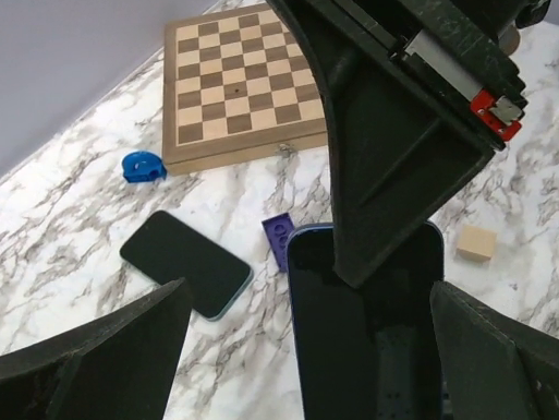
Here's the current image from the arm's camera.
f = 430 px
If a tool must reach the purple brick at pixel (x=279, y=226) from the side not facing the phone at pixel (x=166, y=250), is that right or left, from the camera's view?
right
Would moving the phone leftward in the camera view bring it horizontally closer to the purple brick at pixel (x=279, y=226)?
no
